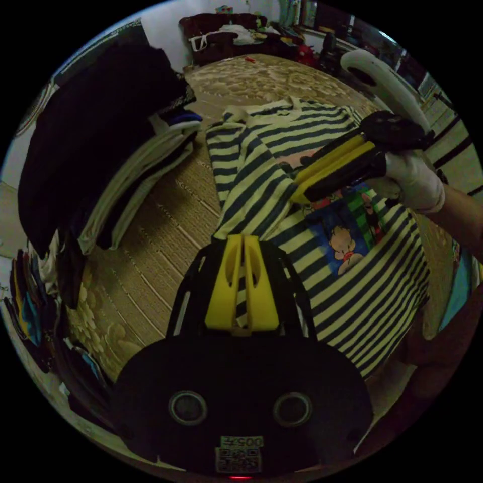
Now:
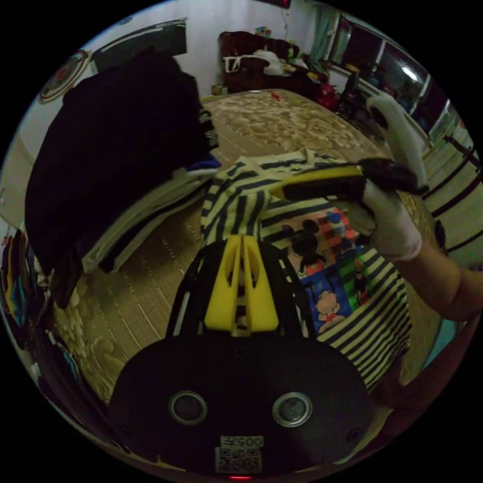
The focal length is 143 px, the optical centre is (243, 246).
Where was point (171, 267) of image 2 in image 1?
[169, 227]
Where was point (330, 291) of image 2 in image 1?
[342, 226]
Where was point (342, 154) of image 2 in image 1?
[329, 100]
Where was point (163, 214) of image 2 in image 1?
[153, 175]
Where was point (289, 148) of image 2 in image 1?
[271, 99]
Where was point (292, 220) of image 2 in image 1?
[289, 157]
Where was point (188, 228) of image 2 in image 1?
[180, 184]
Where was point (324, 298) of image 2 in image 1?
[337, 233]
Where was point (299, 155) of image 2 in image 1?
[283, 102]
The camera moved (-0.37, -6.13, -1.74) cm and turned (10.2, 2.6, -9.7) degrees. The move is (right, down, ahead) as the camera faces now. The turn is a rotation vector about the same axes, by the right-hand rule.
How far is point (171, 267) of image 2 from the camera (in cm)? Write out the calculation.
Match in image 1: (169, 227)
Lens distortion: too large to triangulate
Depth ~ 27.1 cm
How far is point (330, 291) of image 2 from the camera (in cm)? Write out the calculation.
Match in image 1: (342, 226)
Lens distortion: too large to triangulate
Depth ~ 27.3 cm
